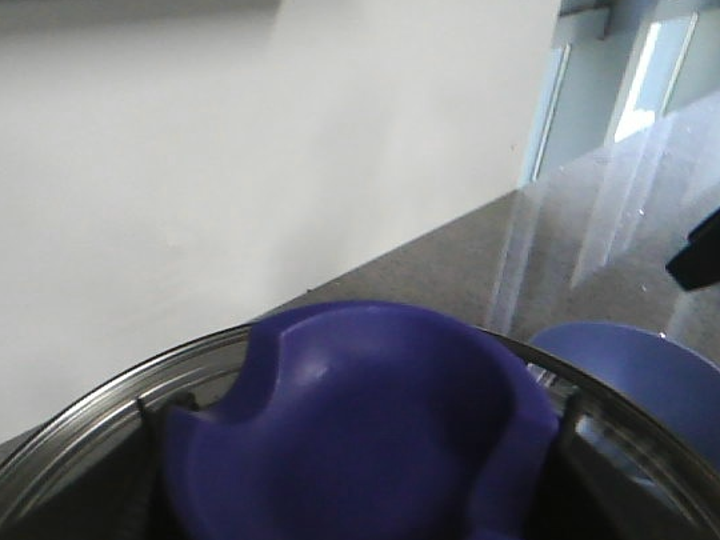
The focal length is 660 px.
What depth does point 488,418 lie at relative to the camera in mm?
106

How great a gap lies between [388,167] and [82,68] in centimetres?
31.6

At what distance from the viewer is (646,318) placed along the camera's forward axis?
628 millimetres

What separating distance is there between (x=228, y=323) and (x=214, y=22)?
0.801ft

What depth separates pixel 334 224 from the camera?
601 millimetres

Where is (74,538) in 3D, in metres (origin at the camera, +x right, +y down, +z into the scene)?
(-0.029, 0.027, 0.068)

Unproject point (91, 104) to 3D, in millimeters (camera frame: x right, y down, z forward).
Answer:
(-155, -95, 379)

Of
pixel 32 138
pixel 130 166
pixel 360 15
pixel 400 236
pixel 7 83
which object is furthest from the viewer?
pixel 400 236

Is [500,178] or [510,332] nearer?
[510,332]

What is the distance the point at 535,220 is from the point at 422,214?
151 mm

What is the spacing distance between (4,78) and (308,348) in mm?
305

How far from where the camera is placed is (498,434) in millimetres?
103

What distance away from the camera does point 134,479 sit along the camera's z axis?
0.260 ft

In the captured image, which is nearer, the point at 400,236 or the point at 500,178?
the point at 400,236

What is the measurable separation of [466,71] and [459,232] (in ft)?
0.573

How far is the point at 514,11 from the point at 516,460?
656mm

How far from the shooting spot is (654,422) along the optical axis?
0.175 metres

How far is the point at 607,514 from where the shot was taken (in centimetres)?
7.4

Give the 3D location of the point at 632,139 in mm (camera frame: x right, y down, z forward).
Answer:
(425, -204, 1028)

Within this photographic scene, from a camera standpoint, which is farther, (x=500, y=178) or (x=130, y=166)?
(x=500, y=178)

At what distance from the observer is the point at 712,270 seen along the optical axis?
1.294 feet

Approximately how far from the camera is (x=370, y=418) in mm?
111

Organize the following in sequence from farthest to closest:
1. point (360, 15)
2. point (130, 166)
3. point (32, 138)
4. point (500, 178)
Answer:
point (500, 178) → point (360, 15) → point (130, 166) → point (32, 138)
